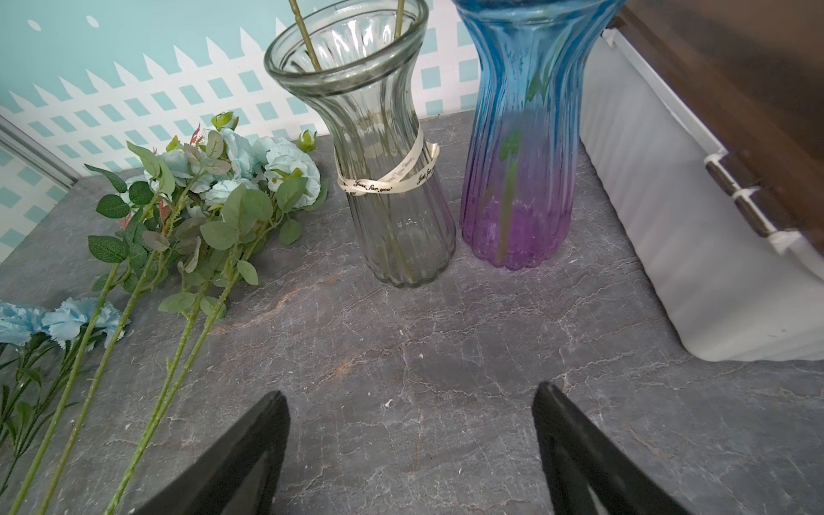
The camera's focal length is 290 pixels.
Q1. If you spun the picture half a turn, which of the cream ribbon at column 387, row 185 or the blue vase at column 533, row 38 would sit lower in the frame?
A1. the blue vase

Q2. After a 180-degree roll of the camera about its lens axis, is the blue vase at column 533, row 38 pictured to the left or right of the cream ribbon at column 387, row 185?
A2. left

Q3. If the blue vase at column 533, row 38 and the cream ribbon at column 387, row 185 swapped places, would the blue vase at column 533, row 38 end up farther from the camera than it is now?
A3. yes

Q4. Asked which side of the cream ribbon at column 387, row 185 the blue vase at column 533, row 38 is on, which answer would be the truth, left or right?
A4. right

